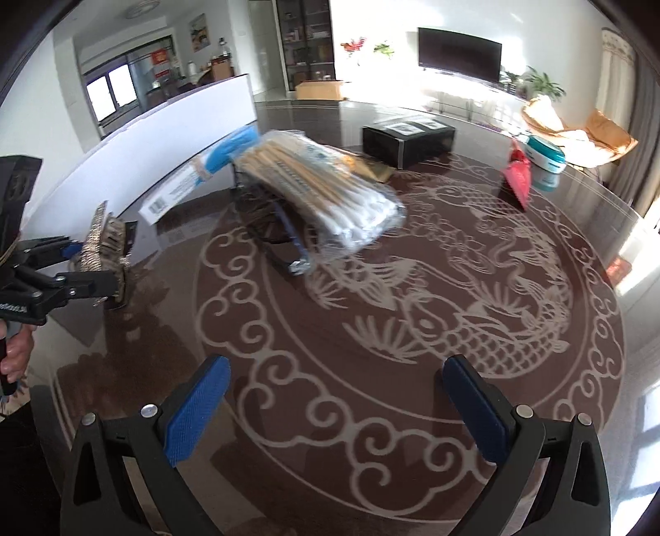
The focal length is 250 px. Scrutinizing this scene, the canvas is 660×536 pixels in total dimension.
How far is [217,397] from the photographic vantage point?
9.5cm

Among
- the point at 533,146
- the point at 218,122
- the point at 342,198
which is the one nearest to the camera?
the point at 342,198

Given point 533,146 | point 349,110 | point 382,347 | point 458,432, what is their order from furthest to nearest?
point 349,110, point 533,146, point 382,347, point 458,432

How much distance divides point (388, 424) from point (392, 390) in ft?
0.055

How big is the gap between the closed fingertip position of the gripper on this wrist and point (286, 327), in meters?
0.030

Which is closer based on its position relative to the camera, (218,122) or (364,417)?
(364,417)

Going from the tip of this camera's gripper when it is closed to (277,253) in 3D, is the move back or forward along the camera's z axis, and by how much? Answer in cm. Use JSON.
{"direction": "forward", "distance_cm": 4.0}

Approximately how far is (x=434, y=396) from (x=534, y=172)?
0.325 metres

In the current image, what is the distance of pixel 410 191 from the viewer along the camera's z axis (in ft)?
0.669

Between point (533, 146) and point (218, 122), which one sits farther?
point (218, 122)

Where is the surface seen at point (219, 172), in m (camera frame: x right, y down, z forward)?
(-0.140, -0.135, 0.266)

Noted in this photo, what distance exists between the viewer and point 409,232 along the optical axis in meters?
0.172

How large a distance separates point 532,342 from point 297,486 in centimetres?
14.6

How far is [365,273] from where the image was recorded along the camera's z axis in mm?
153

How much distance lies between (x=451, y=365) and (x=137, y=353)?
7.35 inches

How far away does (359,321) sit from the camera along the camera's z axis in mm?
134

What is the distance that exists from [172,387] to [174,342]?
29 millimetres

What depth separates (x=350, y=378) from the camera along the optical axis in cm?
11.5

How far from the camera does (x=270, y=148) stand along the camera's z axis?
177mm

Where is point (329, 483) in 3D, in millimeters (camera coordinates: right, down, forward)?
(-2, 87, 85)

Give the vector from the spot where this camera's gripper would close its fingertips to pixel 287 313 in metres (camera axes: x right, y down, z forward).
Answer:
(-0.027, -0.020, 0.011)

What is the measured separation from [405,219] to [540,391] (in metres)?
0.150

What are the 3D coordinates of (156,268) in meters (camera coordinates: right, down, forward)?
(-0.149, -0.012, 0.174)

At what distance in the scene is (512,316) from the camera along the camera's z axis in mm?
125

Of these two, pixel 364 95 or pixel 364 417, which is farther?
pixel 364 95

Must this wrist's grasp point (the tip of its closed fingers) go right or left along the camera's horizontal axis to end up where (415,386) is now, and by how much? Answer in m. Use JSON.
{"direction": "right", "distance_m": 0.037}

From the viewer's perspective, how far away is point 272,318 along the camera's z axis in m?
0.139
